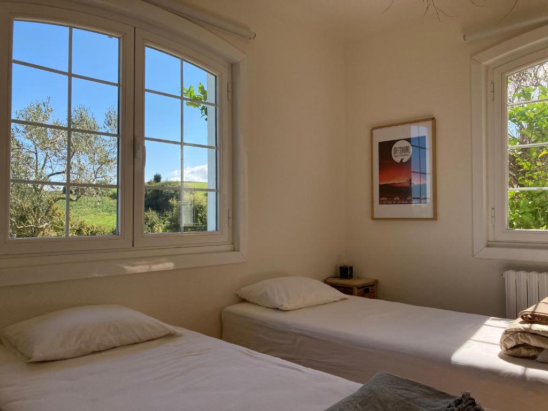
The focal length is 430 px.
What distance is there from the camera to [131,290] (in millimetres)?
2543

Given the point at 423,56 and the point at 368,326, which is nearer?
the point at 368,326

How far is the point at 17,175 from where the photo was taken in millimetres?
2195

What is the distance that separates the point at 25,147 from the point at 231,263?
4.96 feet

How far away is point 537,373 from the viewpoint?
1744 mm

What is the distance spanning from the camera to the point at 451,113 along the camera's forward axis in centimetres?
351

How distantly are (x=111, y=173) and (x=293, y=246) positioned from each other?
66.0 inches

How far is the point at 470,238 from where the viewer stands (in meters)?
3.39

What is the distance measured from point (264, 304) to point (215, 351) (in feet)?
3.10

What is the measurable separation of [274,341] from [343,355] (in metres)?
0.48

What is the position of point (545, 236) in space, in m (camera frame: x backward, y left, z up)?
(-3.06, -1.95, -0.23)

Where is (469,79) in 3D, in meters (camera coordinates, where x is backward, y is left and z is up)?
(-3.42, -1.57, 1.01)

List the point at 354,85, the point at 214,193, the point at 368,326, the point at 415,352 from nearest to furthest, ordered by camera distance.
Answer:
the point at 415,352, the point at 368,326, the point at 214,193, the point at 354,85

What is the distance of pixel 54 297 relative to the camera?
2217mm

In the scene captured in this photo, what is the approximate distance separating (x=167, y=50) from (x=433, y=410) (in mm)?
2554

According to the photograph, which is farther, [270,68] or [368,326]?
[270,68]

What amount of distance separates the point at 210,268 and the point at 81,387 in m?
1.47

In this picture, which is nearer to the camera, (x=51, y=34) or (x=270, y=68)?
(x=51, y=34)

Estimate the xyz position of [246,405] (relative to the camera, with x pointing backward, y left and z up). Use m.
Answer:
(-1.44, 0.09, -0.68)

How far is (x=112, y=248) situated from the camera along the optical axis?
98.7 inches

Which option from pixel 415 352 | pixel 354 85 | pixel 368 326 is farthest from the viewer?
pixel 354 85

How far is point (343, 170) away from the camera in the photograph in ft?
13.8

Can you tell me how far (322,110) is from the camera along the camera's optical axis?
3.98 meters
